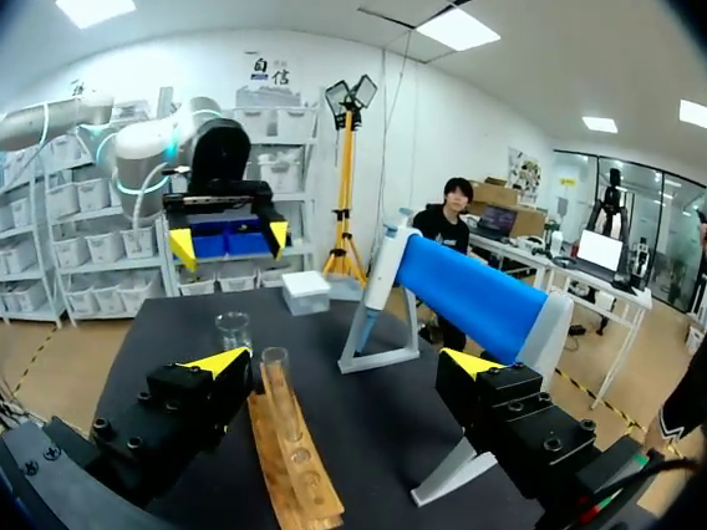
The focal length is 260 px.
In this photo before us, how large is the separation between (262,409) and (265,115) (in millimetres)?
1859

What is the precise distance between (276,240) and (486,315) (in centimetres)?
22.1

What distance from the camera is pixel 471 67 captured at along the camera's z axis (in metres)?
2.255

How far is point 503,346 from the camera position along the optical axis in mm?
202

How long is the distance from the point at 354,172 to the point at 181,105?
1.805 meters

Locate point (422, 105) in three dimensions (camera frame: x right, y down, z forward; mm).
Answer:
(817, -1853, 2578)

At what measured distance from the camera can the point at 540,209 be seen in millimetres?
4242

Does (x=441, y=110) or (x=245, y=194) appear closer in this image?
(x=245, y=194)

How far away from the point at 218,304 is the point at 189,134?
19.87 inches

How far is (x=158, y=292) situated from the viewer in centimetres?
170.4

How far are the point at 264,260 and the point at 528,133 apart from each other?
4.779 metres

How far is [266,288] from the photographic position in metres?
0.781

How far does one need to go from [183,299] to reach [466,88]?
3.836 metres

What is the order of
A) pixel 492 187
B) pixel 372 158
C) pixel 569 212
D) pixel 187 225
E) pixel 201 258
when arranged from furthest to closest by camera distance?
pixel 569 212
pixel 492 187
pixel 372 158
pixel 201 258
pixel 187 225

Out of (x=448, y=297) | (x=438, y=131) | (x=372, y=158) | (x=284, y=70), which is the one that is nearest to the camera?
(x=448, y=297)

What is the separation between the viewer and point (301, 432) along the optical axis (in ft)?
0.790

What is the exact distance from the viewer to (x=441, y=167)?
2942 millimetres

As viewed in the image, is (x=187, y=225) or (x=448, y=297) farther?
(x=448, y=297)

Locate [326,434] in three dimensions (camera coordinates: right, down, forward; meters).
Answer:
(-0.037, 0.247, 0.323)

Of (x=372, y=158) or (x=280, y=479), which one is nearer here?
(x=280, y=479)

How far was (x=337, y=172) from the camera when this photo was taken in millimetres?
2439

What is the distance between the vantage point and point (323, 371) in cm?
46.0

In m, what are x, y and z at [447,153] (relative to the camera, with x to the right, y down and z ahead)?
(1.180, -1.381, 2.925)
